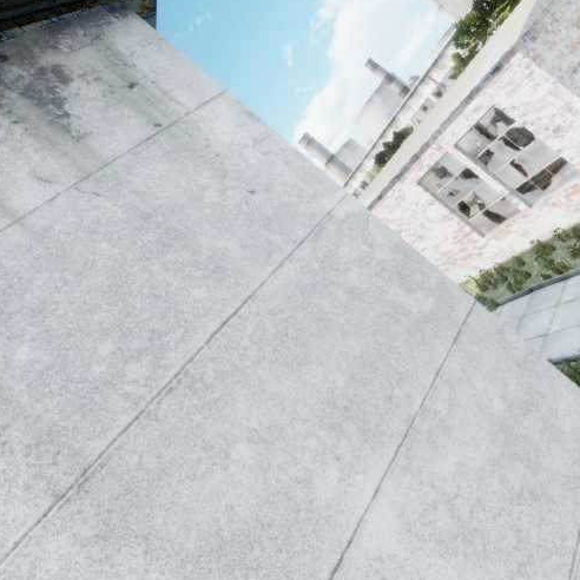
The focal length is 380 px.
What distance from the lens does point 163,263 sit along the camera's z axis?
96.3 inches

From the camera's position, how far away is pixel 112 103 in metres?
2.77

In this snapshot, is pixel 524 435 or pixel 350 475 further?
pixel 524 435

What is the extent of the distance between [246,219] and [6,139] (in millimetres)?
1705

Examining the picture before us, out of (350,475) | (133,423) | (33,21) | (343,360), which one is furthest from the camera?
(33,21)

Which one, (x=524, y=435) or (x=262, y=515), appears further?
(x=524, y=435)

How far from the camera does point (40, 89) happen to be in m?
2.62

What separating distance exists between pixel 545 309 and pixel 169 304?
1046 cm

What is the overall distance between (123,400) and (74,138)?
1860 millimetres

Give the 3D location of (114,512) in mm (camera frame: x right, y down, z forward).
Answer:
(-889, 1119, 1903)

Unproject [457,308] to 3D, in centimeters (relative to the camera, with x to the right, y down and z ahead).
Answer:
(133, 14, 310)

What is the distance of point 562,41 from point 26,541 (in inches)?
590

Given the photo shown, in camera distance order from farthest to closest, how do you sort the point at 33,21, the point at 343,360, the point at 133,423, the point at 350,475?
1. the point at 33,21
2. the point at 343,360
3. the point at 350,475
4. the point at 133,423

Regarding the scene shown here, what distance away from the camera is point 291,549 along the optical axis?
211 cm

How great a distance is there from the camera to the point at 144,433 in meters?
2.07

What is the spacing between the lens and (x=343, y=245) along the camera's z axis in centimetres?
297

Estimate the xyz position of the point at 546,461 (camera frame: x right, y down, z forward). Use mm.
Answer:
(1808, 1208, 2836)

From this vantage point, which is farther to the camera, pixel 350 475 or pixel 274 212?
pixel 274 212

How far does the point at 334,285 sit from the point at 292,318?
43 centimetres

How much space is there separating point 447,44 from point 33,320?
4947 cm

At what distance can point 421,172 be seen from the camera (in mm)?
13695

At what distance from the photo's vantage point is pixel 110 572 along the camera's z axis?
71.5 inches

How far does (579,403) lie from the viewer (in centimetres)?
313
